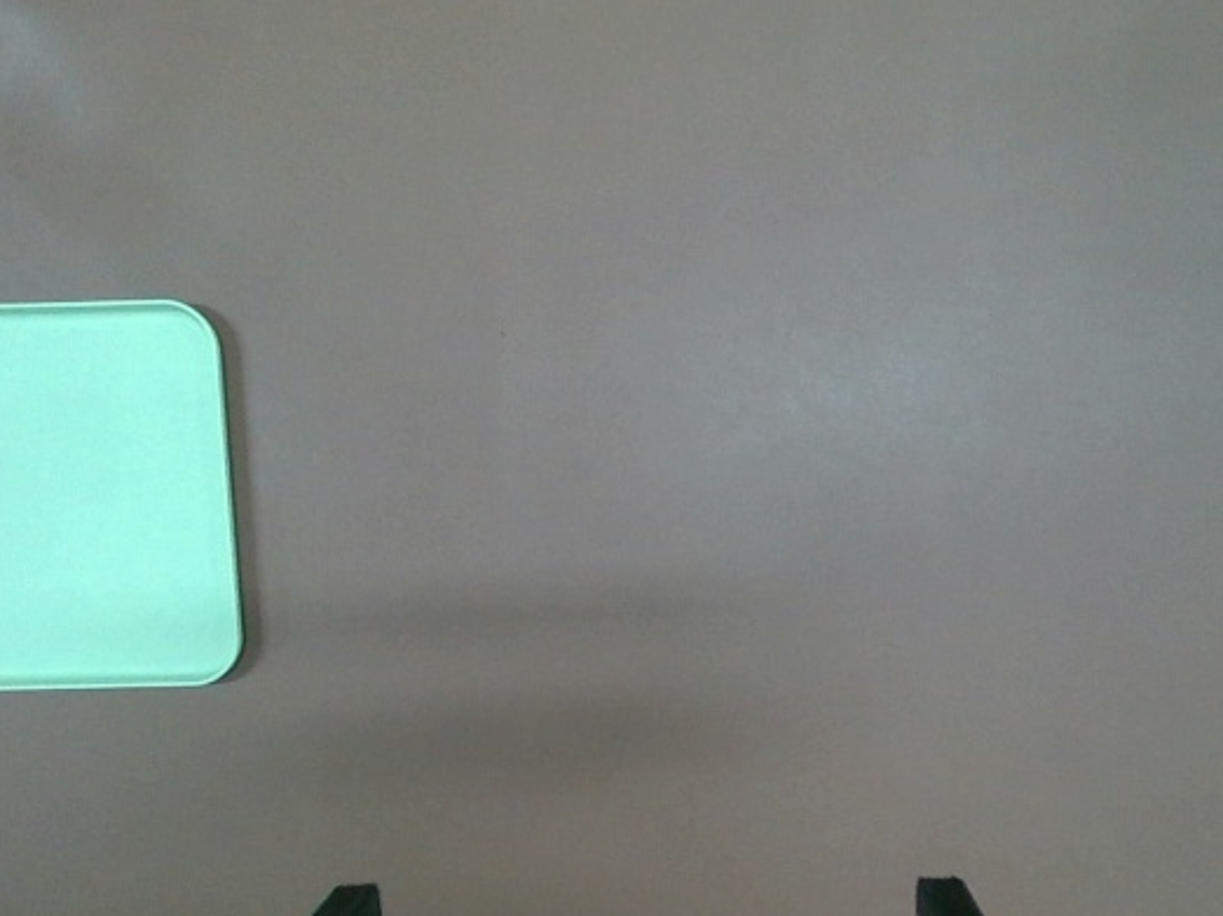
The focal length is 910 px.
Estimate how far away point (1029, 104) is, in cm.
59.5
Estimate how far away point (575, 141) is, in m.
0.602
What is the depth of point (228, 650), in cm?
63.6
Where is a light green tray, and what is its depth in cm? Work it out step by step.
Pixel: (92, 467)
Edge pixels: (98, 303), (98, 685)
Size in the image = 685 − 303 = 382 px
Actual size ≈ 26.7 cm
Depth = focal length × actual size / size in the image = 910 × 26.7 / 382 = 63.6 cm
